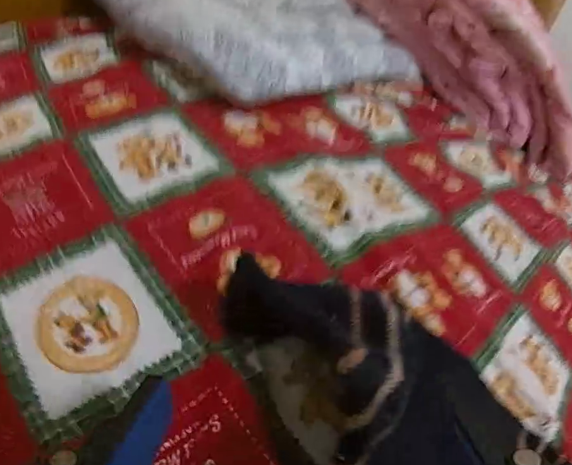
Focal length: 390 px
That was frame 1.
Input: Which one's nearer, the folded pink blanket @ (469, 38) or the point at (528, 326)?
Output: point at (528, 326)
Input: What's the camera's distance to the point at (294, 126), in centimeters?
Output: 33.1
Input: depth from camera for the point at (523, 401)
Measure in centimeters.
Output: 20.1
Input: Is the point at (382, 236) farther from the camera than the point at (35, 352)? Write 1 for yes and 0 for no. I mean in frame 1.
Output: 1
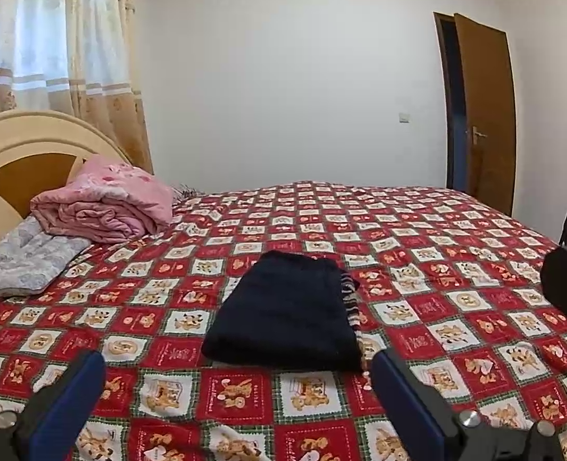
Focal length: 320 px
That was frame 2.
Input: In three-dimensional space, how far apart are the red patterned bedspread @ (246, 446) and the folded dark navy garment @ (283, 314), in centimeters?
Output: 20.2
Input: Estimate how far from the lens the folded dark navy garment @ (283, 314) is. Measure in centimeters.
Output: 44.7
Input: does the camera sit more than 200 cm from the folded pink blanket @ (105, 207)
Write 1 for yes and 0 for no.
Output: 0
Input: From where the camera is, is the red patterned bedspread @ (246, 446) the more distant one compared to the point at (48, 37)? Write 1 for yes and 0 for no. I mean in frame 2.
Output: 0
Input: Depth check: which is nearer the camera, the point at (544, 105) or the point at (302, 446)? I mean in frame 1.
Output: point at (302, 446)
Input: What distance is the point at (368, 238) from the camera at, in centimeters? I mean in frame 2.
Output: 93.2
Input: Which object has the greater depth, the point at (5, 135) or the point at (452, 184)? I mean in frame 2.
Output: point at (452, 184)
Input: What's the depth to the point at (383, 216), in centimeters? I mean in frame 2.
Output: 113.4
